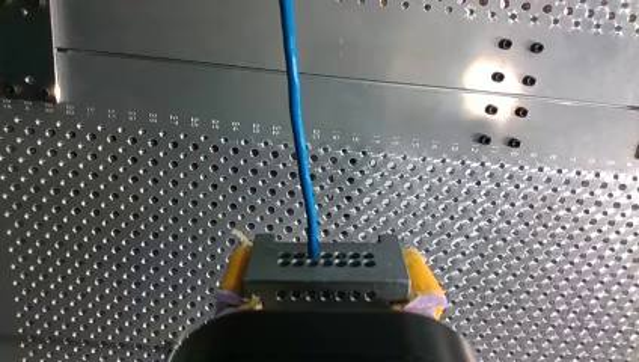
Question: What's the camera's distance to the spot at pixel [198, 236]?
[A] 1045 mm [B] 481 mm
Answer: B

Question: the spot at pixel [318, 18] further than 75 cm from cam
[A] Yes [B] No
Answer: B

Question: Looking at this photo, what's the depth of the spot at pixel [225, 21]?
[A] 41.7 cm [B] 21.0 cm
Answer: A

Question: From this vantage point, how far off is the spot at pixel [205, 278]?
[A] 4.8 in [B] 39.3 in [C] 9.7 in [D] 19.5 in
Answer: D

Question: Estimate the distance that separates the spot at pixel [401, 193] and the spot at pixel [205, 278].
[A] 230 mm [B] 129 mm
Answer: A

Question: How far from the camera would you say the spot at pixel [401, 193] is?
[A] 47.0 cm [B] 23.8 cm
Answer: A

